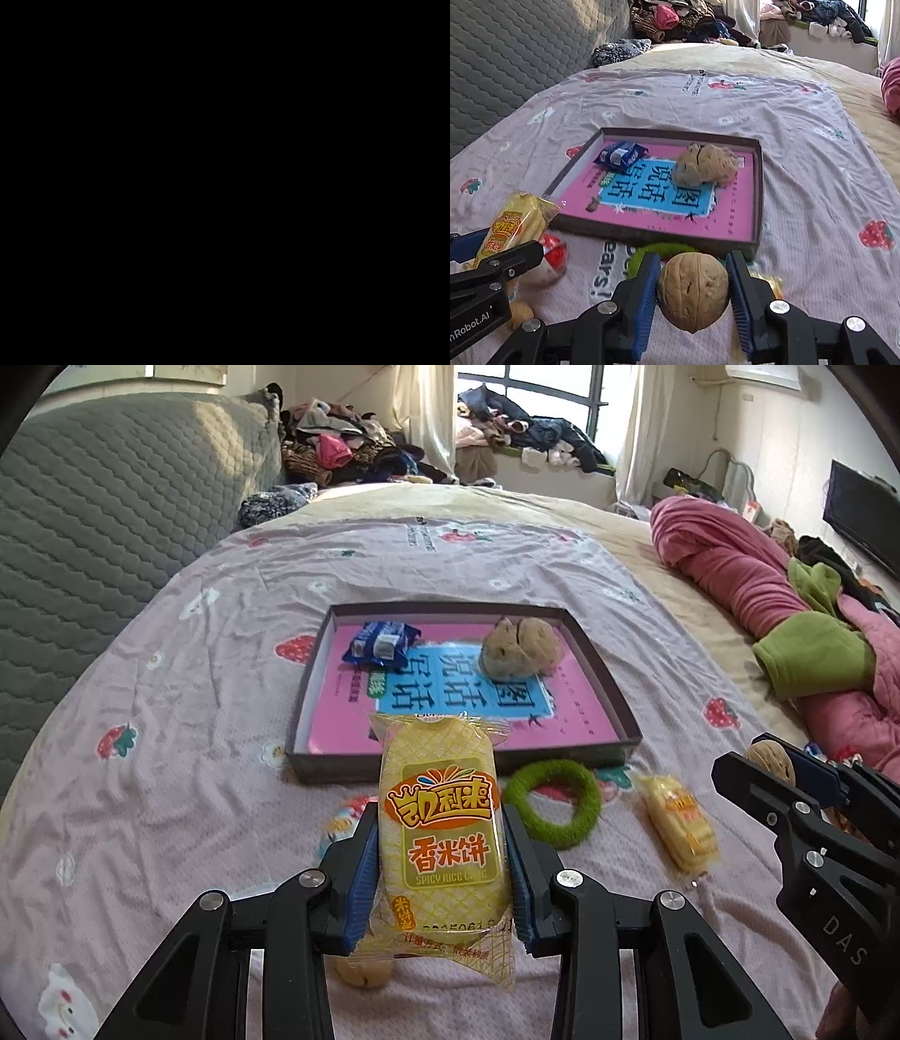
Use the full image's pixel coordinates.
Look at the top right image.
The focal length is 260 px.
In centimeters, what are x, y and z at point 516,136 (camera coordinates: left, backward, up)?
(39.5, -54.7, 11.7)

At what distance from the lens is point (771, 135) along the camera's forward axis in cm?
47.7

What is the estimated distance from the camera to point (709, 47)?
1.364 metres

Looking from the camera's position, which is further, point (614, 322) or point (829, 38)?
point (829, 38)

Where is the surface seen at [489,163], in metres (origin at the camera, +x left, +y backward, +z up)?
(0.410, -0.459, 0.045)

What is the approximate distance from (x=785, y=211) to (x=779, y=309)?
0.947 feet

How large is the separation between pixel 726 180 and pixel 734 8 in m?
2.279

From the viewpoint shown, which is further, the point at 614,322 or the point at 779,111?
the point at 779,111

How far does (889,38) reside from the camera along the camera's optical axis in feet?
5.234

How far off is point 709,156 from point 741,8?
227.4cm

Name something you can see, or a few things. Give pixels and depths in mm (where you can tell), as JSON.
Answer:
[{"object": "red-and-blue capsule toy", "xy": [550, 260], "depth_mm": 245}, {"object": "walnut", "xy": [693, 291], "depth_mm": 94}, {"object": "grey padded headboard", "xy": [466, 46]}, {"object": "tray", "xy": [758, 193], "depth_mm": 344}]

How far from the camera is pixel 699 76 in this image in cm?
80.9

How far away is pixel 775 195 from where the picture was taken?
0.354 m

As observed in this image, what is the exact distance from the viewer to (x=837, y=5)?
1841mm

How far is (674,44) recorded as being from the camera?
4.871 ft

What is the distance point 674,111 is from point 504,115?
60.5 centimetres

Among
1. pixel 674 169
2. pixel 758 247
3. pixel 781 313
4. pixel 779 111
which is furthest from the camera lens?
pixel 779 111

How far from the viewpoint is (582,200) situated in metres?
0.371
